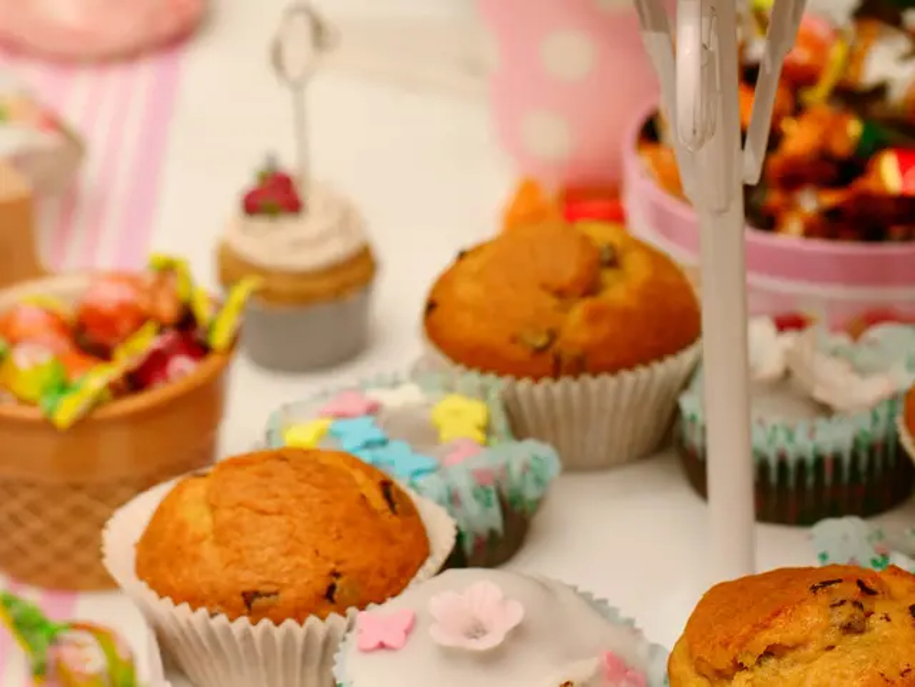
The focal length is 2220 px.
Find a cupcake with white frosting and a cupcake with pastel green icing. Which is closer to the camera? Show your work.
Cupcake with white frosting: at (300, 273), depth ≈ 65.2 cm
Cupcake with pastel green icing: at (435, 452), depth ≈ 55.1 cm
Depths: 55.1 < 65.2
Closer to the camera: cupcake with pastel green icing
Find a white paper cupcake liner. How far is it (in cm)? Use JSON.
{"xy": [592, 407], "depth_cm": 57.4}
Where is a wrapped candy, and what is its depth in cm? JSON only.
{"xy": [100, 379], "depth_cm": 56.3}
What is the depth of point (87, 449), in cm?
56.2
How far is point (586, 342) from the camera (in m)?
0.569
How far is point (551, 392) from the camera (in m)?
0.569
